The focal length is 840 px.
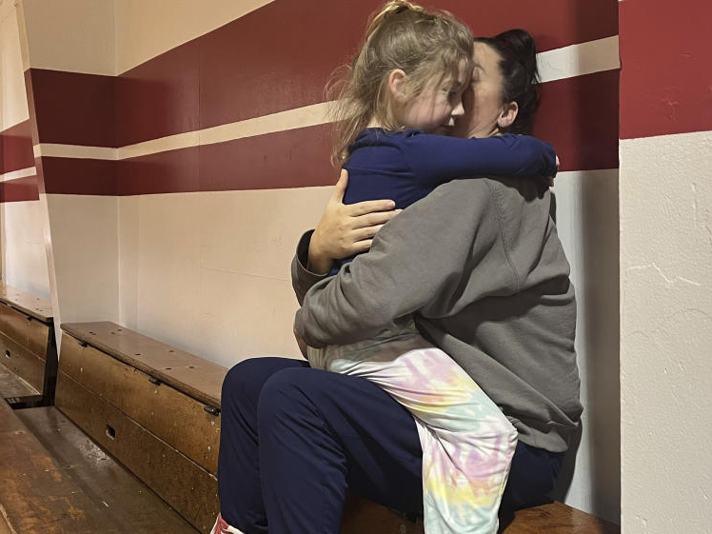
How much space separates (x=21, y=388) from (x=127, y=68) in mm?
1554

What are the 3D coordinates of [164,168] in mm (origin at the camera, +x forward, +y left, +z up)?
(3295, 758, 391)

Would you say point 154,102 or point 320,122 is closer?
point 320,122

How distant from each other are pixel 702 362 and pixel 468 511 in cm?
38

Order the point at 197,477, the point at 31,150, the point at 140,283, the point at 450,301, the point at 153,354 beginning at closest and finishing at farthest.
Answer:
the point at 450,301, the point at 197,477, the point at 153,354, the point at 140,283, the point at 31,150

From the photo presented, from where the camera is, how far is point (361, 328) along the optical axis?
1227mm

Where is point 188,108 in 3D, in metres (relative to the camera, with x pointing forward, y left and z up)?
(3.05, 0.61, 0.58)

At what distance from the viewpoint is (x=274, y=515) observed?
1.27m

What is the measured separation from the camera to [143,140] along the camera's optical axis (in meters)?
3.49

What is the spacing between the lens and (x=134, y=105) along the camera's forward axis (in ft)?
11.7

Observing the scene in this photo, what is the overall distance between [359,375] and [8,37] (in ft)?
15.6

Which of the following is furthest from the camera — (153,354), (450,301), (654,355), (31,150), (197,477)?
(31,150)

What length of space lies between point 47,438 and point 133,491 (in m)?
0.77

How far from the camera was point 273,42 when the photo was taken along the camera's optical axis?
2490 millimetres

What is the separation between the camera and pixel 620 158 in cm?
112

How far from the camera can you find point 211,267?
2949 millimetres

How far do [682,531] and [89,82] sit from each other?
10.7ft

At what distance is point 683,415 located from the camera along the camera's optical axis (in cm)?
105

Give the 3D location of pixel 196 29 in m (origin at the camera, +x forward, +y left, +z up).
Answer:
(2.95, 0.56, 0.84)

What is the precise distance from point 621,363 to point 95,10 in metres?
3.19

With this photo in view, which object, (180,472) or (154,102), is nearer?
(180,472)

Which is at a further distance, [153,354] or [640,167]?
[153,354]

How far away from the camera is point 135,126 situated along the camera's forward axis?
355 cm
